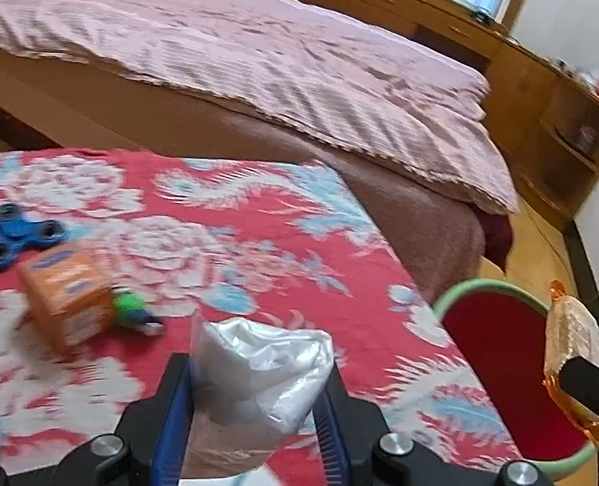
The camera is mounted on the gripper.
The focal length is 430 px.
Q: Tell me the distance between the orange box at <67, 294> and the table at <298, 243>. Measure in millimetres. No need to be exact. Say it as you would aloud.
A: two hundred nineteen millimetres
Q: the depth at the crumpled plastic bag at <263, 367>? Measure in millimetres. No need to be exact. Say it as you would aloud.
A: ninety-nine millimetres
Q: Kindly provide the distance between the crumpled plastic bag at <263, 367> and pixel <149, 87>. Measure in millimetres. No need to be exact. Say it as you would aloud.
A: nine hundred eight millimetres
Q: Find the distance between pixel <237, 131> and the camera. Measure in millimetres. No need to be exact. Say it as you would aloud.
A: eight hundred thirty-six millimetres
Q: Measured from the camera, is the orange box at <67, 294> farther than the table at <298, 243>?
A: no
